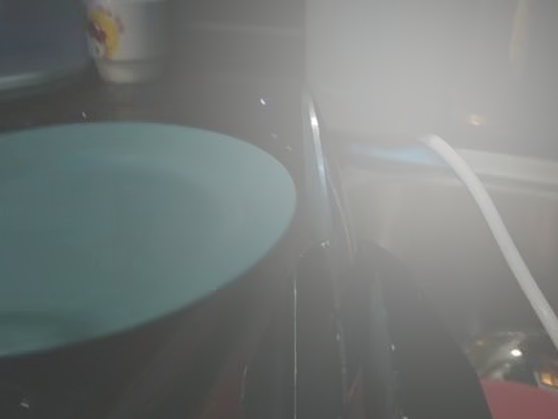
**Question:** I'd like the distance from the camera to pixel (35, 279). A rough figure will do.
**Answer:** ~21 centimetres

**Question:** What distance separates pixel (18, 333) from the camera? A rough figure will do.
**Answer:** ~17 centimetres

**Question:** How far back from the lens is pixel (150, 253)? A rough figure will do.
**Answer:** ~23 centimetres

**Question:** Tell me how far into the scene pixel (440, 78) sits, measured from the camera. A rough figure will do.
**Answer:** ~38 centimetres

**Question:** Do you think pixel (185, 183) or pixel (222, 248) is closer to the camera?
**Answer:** pixel (222, 248)

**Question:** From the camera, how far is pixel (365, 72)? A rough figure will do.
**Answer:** ~37 centimetres

